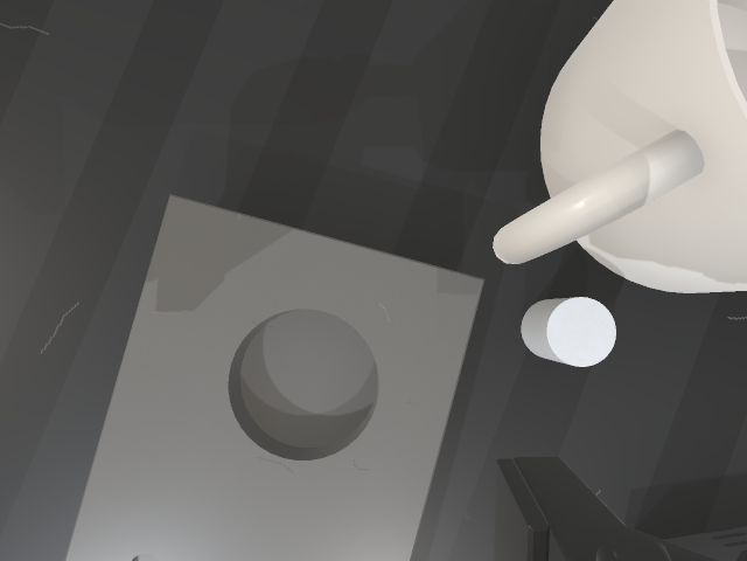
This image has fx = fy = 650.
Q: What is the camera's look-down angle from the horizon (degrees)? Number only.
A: 87
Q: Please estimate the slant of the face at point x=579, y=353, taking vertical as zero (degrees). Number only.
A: 90
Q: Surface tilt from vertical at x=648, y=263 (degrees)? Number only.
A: 0
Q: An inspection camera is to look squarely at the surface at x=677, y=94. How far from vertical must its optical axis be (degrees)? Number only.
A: 90
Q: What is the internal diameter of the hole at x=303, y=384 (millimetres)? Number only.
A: 39
